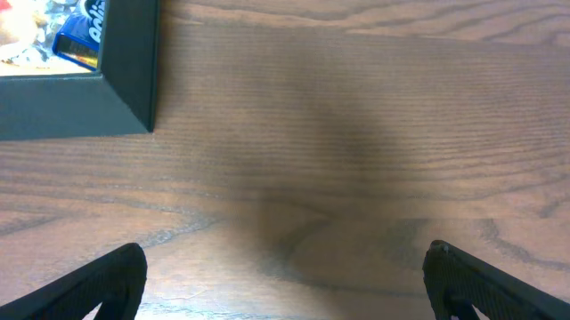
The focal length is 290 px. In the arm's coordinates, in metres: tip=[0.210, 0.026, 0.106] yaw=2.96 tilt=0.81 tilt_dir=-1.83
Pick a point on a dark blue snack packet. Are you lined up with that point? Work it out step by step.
Dark blue snack packet: at (77, 36)
Spot straight below the gripper: (269, 268)
Error right in the picture ≈ -0.128 m
Error up in the picture ≈ 0.136 m
Picture right, in the arm's axes = (cos(yaw), sin(yaw)) = (cos(2.96), sin(2.96)) = (-0.984, 0.181)
Picture up, in the arm's axes = (-sin(yaw), cos(yaw)) = (-0.181, -0.984)
Move = error right × picture right + error up × picture up = -0.128 × (-0.984, 0.181) + 0.136 × (-0.181, -0.984) = (0.101, -0.157) m
New position = tip + move = (0.210, 0.026) + (0.101, -0.157) = (0.311, -0.131) m
Length of the move = √(0.101² + (-0.157)²) = 0.187 m
Lined up (within 0.02 m)? 0.187 ≥ 0.02, so no
